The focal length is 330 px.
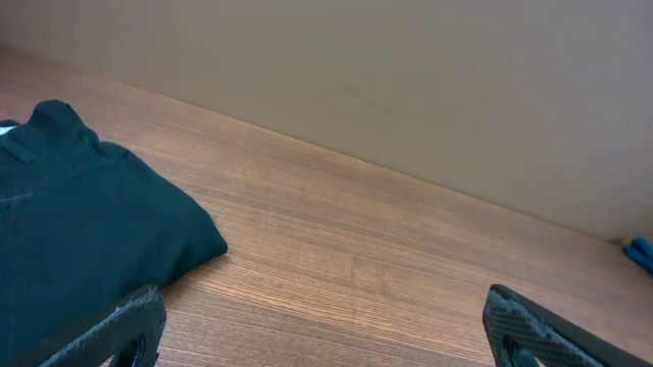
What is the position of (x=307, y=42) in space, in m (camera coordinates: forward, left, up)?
(0.519, 0.032, 0.224)

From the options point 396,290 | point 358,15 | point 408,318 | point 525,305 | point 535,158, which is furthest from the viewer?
point 535,158

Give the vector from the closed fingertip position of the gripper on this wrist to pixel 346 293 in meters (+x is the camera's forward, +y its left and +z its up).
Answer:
(0.240, -0.020, -0.076)

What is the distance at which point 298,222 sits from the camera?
40.6cm

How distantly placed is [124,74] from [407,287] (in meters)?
0.566

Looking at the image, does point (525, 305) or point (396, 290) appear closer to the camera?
point (525, 305)

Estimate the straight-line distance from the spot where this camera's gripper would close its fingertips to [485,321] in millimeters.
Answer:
47

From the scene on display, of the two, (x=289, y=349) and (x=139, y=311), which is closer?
(x=139, y=311)

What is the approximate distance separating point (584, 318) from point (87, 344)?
56.4 centimetres

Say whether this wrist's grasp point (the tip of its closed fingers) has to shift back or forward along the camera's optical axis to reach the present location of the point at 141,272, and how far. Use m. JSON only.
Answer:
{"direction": "forward", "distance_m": 0.147}

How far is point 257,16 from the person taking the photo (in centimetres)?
50.3

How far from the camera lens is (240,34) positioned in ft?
1.699

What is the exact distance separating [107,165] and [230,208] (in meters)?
0.129

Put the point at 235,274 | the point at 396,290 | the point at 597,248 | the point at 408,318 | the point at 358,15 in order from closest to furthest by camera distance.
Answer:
1. the point at 235,274
2. the point at 408,318
3. the point at 396,290
4. the point at 358,15
5. the point at 597,248

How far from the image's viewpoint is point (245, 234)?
0.358 metres

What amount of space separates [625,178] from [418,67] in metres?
0.470

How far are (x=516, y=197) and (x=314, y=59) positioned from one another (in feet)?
1.559

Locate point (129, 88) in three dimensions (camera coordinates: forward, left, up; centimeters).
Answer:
(55.9, 33.8, 16.4)

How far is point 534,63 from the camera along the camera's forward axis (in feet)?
1.704

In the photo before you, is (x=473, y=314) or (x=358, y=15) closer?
(x=473, y=314)

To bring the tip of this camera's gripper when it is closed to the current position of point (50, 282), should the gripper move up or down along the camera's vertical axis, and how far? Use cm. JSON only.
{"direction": "down", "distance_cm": 2.8}

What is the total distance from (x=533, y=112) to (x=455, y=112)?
131mm

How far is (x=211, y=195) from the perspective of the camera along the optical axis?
1.291ft

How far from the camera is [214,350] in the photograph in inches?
9.58

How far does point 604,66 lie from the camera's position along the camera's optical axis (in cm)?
51.8

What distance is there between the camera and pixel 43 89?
46.4 centimetres

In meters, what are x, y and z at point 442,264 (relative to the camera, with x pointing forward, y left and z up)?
(0.434, -0.150, -0.105)
